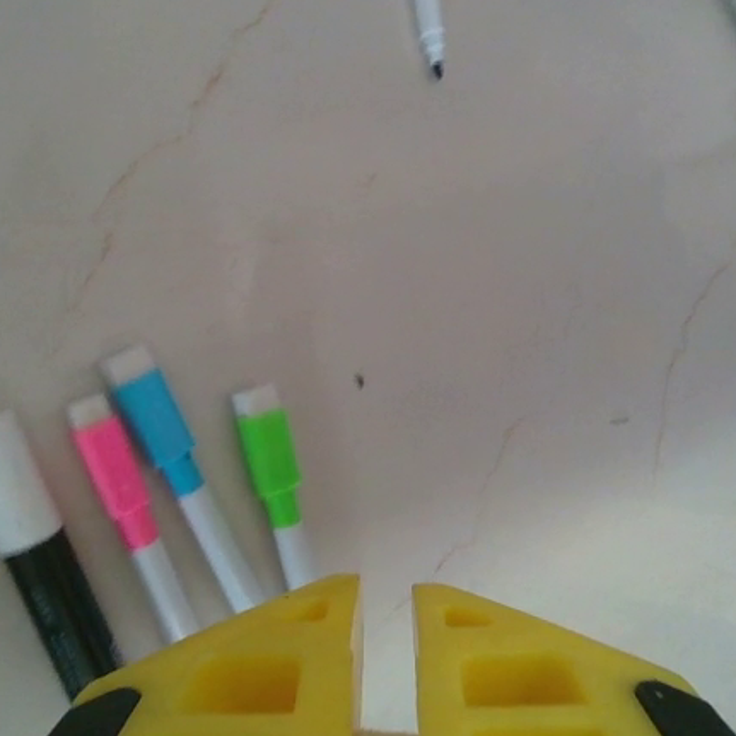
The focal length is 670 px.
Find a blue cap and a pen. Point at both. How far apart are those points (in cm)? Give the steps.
Blue cap: pixel (144, 398), depth ≈ 17.5 cm
Pen: pixel (101, 441), depth ≈ 16.7 cm
Offset across the image ≈ 1.3 cm
Depth offset = 17.5 - 16.7 = 0.8 cm
Total distance = √(offset across the image² + depth offset²) = √(1.3² + 0.8²) = 1.5 cm
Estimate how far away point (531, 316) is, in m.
0.28
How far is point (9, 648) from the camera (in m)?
0.16
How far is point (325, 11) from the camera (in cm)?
22.6
